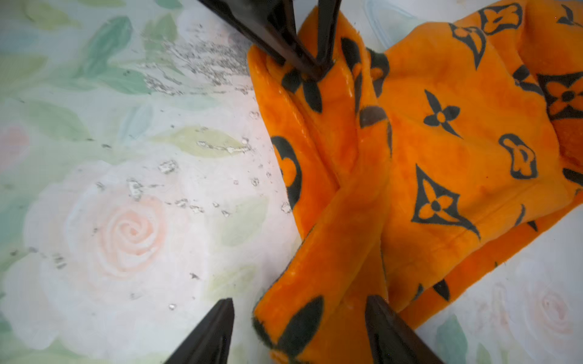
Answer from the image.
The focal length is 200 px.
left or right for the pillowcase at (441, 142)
right
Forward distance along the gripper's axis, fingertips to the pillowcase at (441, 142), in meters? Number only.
0.126
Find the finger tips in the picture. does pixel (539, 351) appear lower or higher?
lower
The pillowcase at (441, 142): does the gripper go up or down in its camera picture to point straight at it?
up
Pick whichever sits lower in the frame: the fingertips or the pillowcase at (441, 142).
the fingertips
